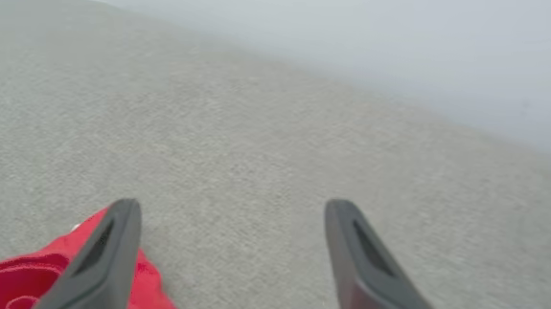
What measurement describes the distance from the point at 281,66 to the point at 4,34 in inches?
12.43

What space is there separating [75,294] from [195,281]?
0.18m

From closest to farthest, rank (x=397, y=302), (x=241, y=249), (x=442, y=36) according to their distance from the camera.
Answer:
(x=397, y=302), (x=241, y=249), (x=442, y=36)

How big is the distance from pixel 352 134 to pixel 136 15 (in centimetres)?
33.5

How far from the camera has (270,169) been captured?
0.33 metres

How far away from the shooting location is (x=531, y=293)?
0.26 m

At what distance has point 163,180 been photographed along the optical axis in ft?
1.03

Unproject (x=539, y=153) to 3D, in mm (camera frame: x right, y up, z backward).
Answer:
(195, 0, -366)

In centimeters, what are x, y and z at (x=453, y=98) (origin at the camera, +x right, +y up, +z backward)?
(19.8, 6.3, -55.1)

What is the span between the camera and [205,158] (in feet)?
1.09

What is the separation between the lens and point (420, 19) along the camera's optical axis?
529 millimetres

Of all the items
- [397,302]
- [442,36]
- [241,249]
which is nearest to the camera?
[397,302]

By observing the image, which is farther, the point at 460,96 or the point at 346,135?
the point at 460,96

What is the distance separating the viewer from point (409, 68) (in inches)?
22.18

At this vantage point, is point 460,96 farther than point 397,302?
Yes

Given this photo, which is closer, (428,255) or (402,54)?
(428,255)

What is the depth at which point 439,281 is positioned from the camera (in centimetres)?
25.7

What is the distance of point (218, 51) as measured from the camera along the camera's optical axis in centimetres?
48.6

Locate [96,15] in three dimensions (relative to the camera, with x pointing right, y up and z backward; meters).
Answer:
(-0.215, 0.167, -0.553)

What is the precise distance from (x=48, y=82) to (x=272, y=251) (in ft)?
0.92

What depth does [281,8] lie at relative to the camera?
627mm

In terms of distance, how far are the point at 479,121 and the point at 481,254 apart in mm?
307

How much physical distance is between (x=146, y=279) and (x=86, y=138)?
162 mm
